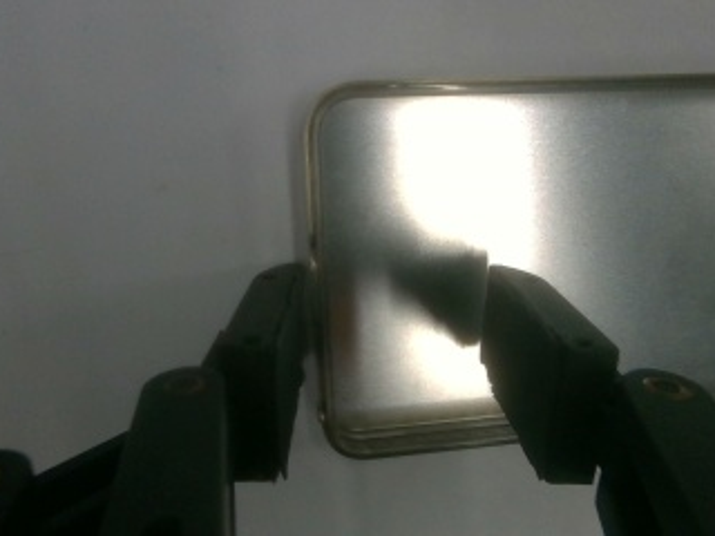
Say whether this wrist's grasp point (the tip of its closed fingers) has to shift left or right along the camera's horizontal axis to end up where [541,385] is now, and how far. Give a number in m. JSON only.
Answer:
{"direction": "right", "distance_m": 0.021}

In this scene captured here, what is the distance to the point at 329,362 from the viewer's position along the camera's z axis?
0.389ft

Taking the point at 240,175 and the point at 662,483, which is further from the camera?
the point at 240,175

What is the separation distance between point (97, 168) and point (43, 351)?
0.046 m

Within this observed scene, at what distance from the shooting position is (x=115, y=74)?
0.319ft

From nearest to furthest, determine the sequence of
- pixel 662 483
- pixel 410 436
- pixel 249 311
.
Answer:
pixel 662 483 < pixel 249 311 < pixel 410 436

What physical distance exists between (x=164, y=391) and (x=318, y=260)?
5.6cm

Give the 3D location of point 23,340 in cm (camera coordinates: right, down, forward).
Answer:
(-7.8, 1.7, 11.0)

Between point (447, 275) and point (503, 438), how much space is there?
0.044 m

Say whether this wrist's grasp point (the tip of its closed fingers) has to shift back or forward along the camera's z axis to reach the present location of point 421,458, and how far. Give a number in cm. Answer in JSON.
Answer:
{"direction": "forward", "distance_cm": 2.1}

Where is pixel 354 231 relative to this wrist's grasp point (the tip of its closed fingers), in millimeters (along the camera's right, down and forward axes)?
(-8, -17, 1)

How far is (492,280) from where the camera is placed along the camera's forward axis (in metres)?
0.096

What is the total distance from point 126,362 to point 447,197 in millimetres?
86

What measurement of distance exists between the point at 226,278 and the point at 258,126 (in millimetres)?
35

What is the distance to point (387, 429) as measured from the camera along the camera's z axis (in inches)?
5.09

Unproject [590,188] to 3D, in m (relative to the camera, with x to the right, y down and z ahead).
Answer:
(0.056, -0.019, 0.118)

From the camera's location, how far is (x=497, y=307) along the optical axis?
3.69 inches

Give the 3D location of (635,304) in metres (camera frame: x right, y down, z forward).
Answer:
(0.066, 0.009, 0.116)

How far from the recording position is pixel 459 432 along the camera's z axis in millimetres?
126

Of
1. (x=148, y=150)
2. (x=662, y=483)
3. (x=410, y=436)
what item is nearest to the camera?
(x=662, y=483)

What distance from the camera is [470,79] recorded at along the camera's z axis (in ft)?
0.350

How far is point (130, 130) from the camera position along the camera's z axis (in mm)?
101

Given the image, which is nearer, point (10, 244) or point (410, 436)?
point (10, 244)

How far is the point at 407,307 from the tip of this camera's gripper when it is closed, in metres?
0.010

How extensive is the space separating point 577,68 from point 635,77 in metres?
0.014

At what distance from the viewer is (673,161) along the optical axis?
0.118 meters
